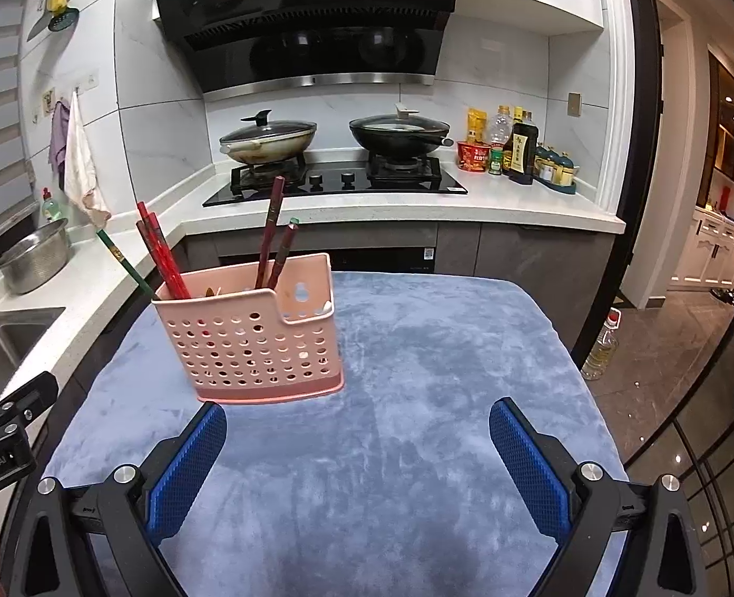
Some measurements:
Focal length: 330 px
Of the pair the basket located at (257, 349) and the oil bottle located at (602, 349), the one farther out is the oil bottle.
The spot at (417, 402) sits 34.1 cm from the camera.
Depth-wise, the spot at (402, 382) exceeds the spot at (215, 475) by 9.9 cm.
From where the picture was taken, the spot at (242, 304) is about 28.4 cm away.
